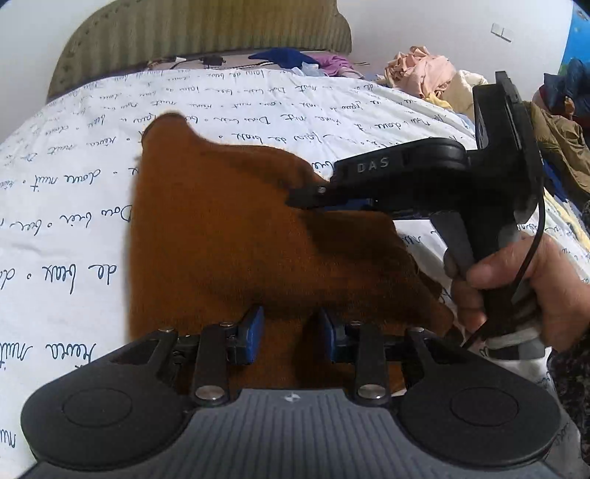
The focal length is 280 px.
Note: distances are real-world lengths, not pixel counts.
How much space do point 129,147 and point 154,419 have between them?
308 mm

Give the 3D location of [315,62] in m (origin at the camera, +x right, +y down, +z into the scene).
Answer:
(0.099, -0.736, 0.932)

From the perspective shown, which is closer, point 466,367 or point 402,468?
point 402,468

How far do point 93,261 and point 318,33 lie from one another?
1.893 meters

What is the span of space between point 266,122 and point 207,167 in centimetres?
18.6

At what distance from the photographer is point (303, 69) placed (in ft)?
2.730

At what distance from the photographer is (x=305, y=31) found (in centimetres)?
132.3

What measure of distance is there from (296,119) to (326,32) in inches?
65.41

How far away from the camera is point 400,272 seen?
173 millimetres

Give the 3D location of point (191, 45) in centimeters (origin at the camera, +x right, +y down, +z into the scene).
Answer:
(-41.9, -85.9, 90.5)

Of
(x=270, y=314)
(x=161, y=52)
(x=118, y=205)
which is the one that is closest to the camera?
(x=270, y=314)

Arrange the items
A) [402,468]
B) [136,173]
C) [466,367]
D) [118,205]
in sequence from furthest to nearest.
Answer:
1. [136,173]
2. [118,205]
3. [466,367]
4. [402,468]

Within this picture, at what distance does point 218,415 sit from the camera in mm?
53

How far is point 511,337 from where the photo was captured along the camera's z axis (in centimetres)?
12.3

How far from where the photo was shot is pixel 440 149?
120mm

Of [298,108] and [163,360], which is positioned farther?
[298,108]

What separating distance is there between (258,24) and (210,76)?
998 mm

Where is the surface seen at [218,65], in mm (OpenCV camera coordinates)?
(-258, -652, 823)

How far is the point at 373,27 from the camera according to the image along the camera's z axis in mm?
1600

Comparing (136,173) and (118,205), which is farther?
(136,173)

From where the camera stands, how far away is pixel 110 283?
162 millimetres

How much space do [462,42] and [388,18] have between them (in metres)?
0.592

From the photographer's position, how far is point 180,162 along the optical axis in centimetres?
21.3
